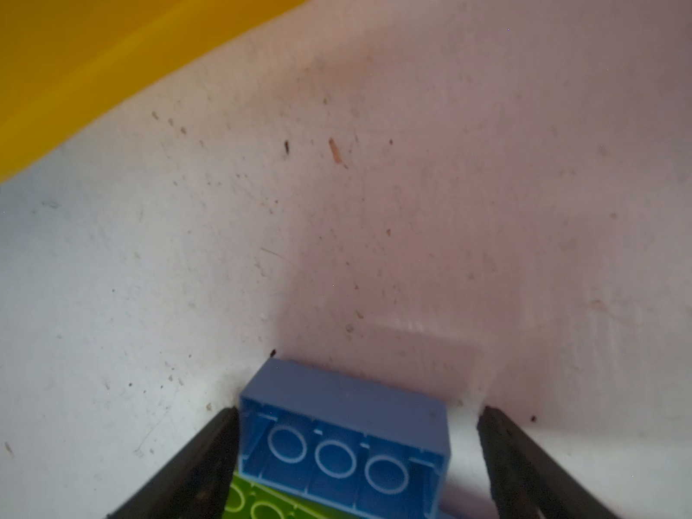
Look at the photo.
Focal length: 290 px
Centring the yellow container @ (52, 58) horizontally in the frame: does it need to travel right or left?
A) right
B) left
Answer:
A) right
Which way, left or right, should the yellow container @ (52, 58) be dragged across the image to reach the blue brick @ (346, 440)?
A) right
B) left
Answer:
A) right
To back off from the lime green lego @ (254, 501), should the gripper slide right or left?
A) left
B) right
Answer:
B) right
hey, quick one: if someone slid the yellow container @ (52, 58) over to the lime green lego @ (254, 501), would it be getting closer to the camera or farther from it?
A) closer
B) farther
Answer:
B) farther
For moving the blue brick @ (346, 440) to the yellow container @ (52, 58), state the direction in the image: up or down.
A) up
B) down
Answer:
A) up
